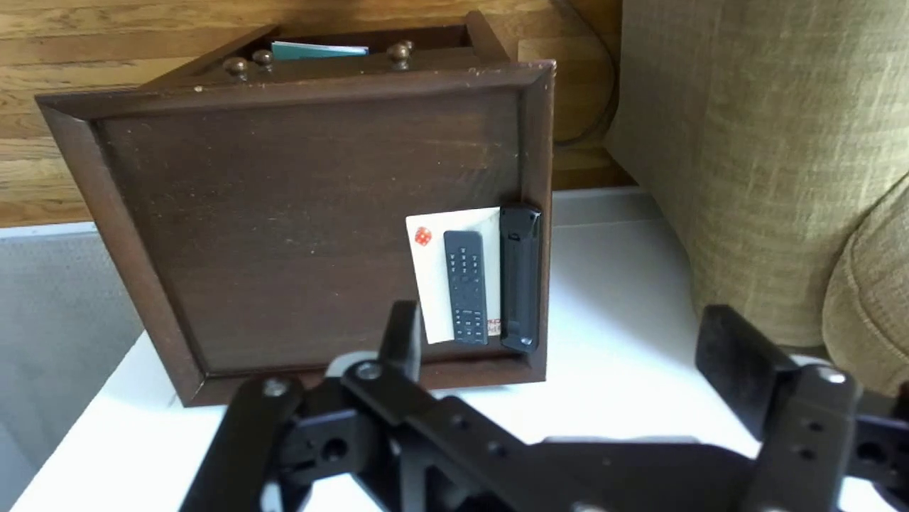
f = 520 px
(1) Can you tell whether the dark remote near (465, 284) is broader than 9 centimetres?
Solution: No.
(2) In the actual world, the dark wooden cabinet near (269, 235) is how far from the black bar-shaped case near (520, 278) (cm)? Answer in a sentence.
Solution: The Euclidean distance from the dark wooden cabinet near (269, 235) to the black bar-shaped case near (520, 278) measures 30.3 centimetres.
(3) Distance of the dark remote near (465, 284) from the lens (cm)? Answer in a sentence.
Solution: By my estimate, the dark remote near (465, 284) is 62.6 centimetres from the camera.
